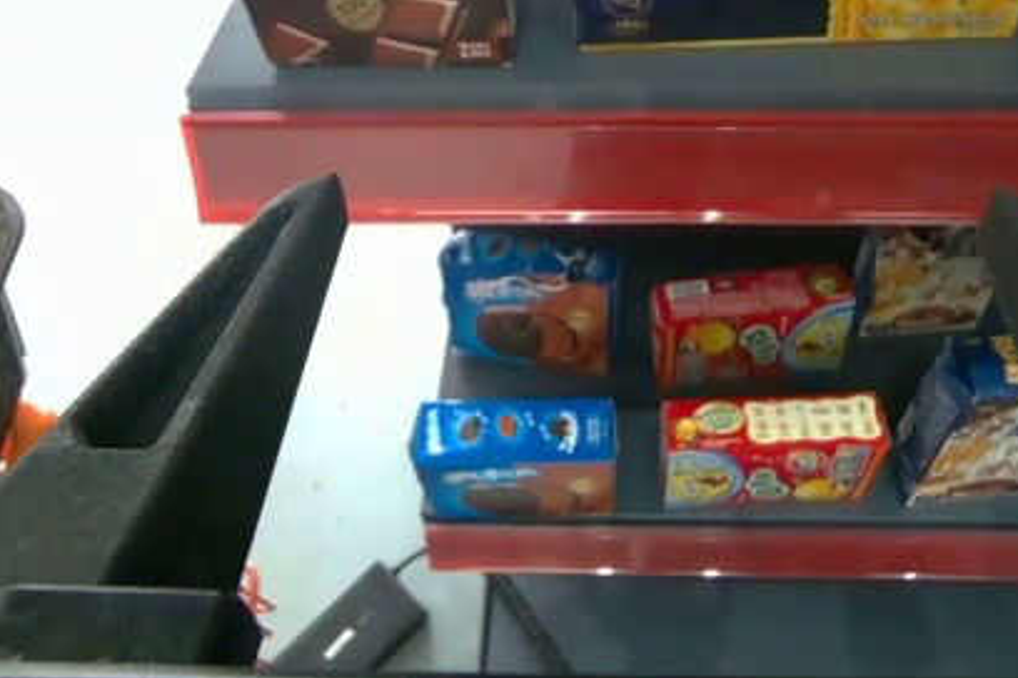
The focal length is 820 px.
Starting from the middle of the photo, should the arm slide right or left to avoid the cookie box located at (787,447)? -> Left
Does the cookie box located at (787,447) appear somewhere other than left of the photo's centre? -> Yes
